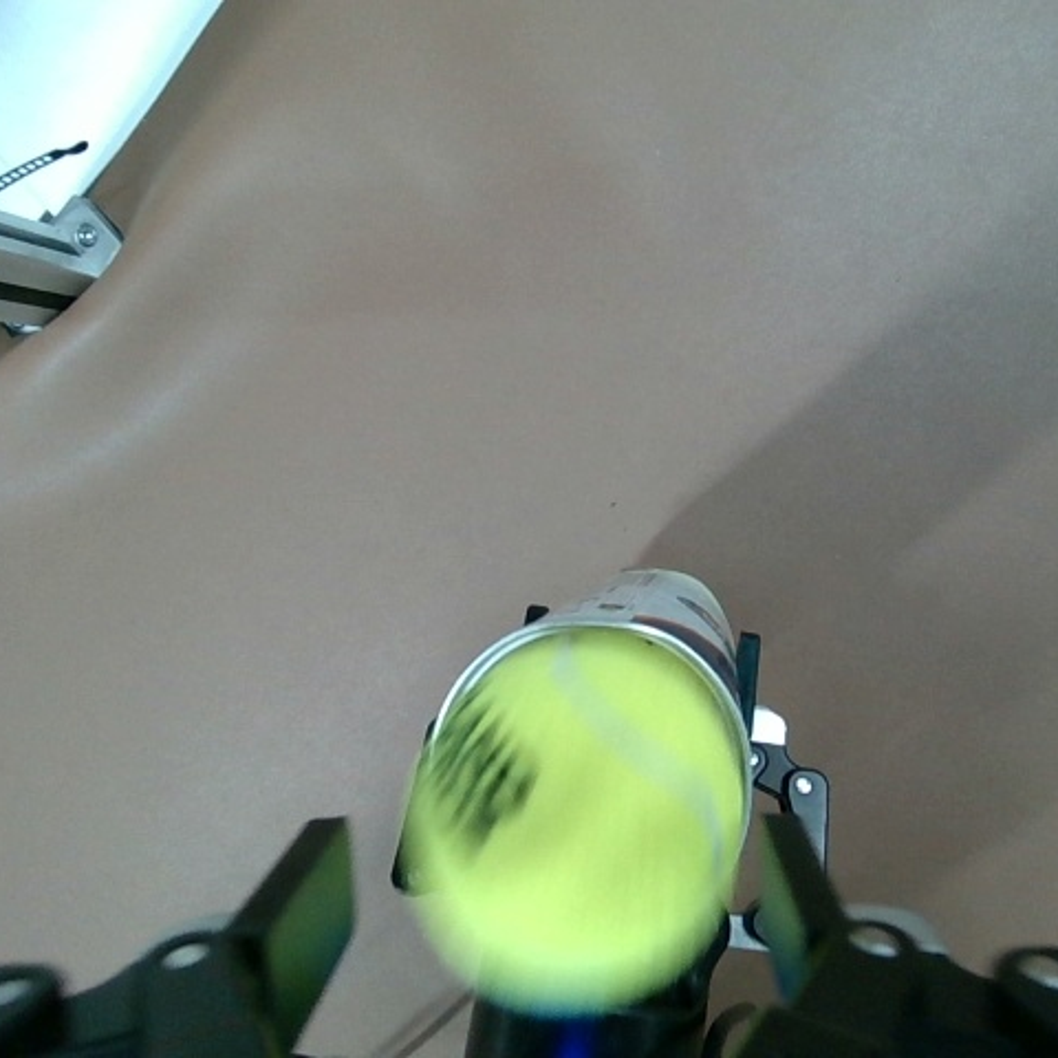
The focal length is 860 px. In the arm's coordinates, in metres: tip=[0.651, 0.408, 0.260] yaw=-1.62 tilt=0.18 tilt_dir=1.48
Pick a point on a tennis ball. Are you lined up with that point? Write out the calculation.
Tennis ball: pixel (578, 810)
Where the gripper would land: (555, 842)
Offset right in the picture ≈ 0.006 m
Offset up in the picture ≈ 0.011 m
Picture right, in the arm's axes = (cos(yaw), sin(yaw)) = (cos(-1.62), sin(-1.62)) = (-0.049, -0.999)
Picture up, in the arm's axes = (-sin(yaw), cos(yaw)) = (0.999, -0.049)
Move = offset right * picture right + offset up * picture up = 0.006 * (-0.049, -0.999) + 0.011 * (0.999, -0.049) = (0.011, -0.007) m
New position = tip + move = (0.651, 0.408) + (0.011, -0.007) = (0.662, 0.401) m
Length of the move = sqrt(0.011^2 + (-0.007)^2) = 0.013 m
Lined up (within 0.02 m)? 0.013 < 0.02, so yes
